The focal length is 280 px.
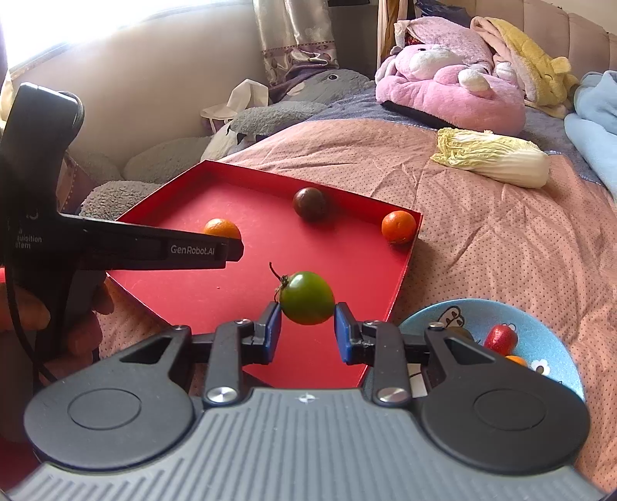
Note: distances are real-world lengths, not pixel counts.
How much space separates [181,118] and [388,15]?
43.91 inches

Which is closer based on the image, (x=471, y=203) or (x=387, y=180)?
(x=471, y=203)

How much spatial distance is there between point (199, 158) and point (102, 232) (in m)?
1.062

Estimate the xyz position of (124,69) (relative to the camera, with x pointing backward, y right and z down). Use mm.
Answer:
(-861, -762, -717)

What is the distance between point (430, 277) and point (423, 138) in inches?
13.33

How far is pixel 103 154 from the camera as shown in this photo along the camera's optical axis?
33.77 inches

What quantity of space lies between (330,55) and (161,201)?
4.398ft

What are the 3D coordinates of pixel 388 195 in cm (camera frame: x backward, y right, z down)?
(-38.0, 11.0, -6.2)

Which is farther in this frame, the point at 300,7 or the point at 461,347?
the point at 300,7

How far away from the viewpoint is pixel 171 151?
3.384ft

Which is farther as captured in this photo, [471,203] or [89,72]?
[89,72]

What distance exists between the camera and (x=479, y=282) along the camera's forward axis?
26.1cm

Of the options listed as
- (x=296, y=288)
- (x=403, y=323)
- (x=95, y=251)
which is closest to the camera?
(x=95, y=251)

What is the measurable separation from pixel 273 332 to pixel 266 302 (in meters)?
0.162

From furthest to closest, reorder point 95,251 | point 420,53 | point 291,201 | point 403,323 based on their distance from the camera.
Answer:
1. point 420,53
2. point 291,201
3. point 403,323
4. point 95,251

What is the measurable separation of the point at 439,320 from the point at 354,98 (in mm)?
716

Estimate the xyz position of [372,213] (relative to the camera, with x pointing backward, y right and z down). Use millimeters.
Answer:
(-337, 77, -33)

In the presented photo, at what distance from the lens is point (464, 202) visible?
358 millimetres

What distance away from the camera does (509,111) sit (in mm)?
426

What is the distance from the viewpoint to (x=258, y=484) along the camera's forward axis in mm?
32

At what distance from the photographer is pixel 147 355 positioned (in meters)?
0.072

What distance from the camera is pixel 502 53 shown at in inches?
30.81

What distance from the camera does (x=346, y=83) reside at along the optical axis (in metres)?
1.199
